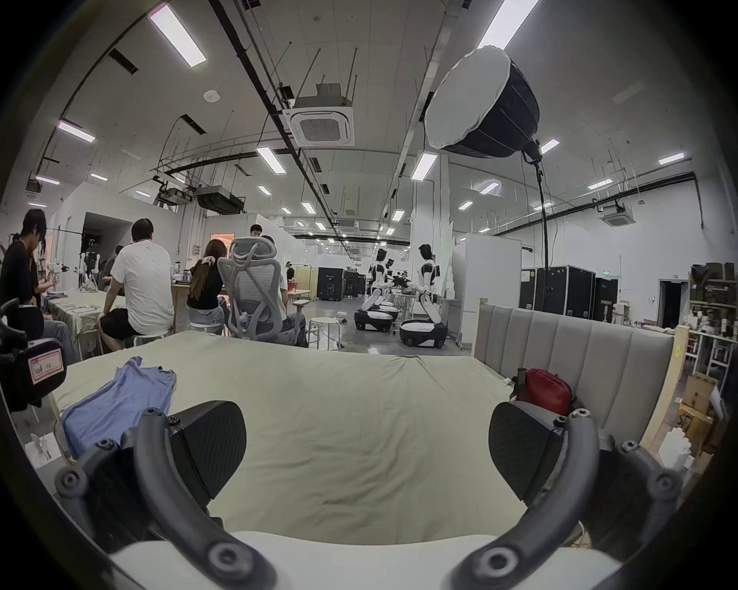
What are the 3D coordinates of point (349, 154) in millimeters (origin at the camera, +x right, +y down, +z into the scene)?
(-608, -4499, 6035)

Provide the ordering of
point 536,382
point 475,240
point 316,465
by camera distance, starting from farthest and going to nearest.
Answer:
point 475,240
point 536,382
point 316,465

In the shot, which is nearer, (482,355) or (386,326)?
(482,355)

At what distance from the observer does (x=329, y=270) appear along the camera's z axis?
7460 millimetres

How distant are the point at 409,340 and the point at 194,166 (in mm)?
6383

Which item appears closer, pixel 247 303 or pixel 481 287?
pixel 247 303

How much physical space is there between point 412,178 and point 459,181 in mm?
2871

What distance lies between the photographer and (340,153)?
19.842ft

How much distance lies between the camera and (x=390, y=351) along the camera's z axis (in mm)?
2910

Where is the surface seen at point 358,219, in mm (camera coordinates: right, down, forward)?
(-420, -2978, 8300)

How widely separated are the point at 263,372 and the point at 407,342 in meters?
2.60

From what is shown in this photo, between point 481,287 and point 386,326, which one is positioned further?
point 386,326

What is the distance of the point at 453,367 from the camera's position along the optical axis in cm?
107.9

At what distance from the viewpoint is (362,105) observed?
3.79 m

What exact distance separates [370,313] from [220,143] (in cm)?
679.1

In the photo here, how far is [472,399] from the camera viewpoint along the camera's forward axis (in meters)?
0.73

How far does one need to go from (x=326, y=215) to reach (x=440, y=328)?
624.8 cm

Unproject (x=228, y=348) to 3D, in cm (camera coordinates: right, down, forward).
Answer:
(-78.6, 30.1, 104.4)

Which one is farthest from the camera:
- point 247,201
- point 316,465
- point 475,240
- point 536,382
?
point 247,201

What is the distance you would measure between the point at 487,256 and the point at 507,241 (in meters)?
0.45

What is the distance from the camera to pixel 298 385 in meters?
0.79

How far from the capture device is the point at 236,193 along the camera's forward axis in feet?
20.41

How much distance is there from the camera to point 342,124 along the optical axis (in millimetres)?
2608
